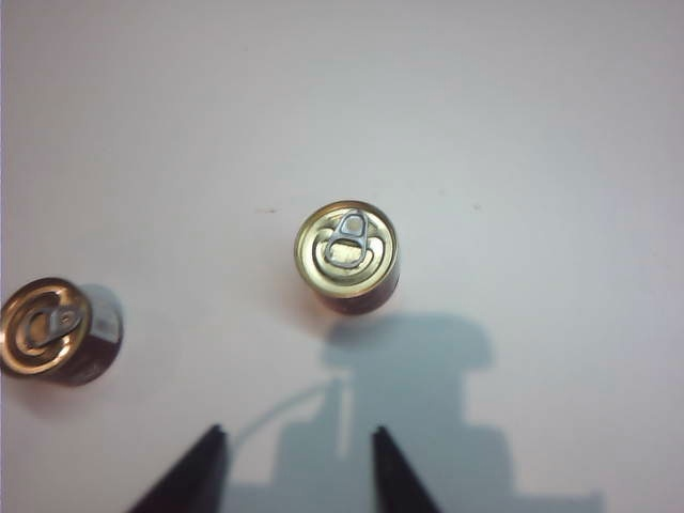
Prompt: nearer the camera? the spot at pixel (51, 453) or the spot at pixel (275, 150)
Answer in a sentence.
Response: The spot at pixel (51, 453) is the nearer one.

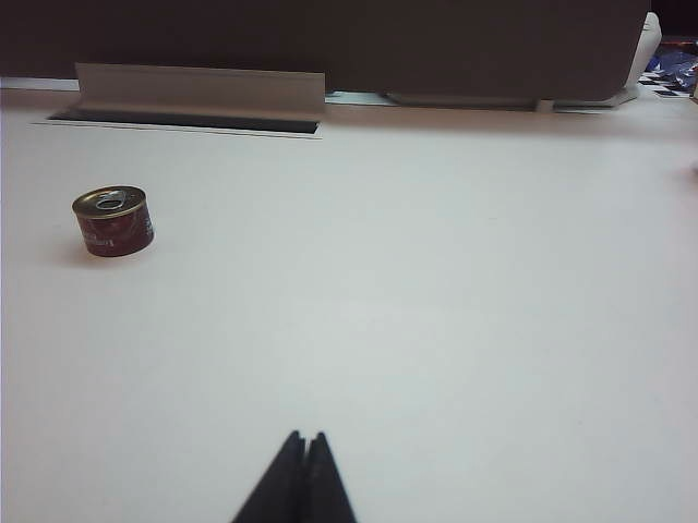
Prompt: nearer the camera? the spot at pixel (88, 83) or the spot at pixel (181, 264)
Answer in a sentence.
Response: The spot at pixel (181, 264) is the nearer one.

